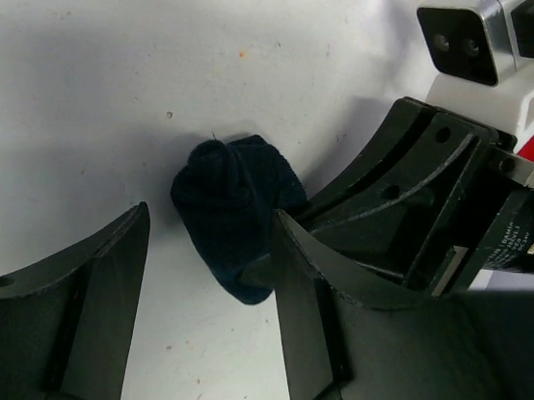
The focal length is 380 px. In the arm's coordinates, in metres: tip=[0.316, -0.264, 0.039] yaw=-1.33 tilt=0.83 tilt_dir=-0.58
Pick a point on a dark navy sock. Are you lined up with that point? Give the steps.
Dark navy sock: at (226, 193)
Spot straight below the gripper: (188, 202)
Offset right in the image ≈ 0.012 m
Offset up in the image ≈ 0.005 m
Image right, in the arm's axes = (cos(yaw), sin(yaw)) = (cos(-1.33), sin(-1.33)) = (0.238, -0.971)
Image up, in the arm's axes = (-sin(yaw), cos(yaw)) = (0.971, 0.238)
Move = offset right · image right + offset up · image up = 0.012 · (0.238, -0.971) + 0.005 · (0.971, 0.238) = (0.008, -0.010) m
Target = tip + move = (0.316, -0.264) + (0.008, -0.010) = (0.324, -0.274) m
Length of the move = √(0.008² + (-0.010)²) = 0.013 m
Lined up (within 0.02 m)? 0.013 < 0.02, so yes
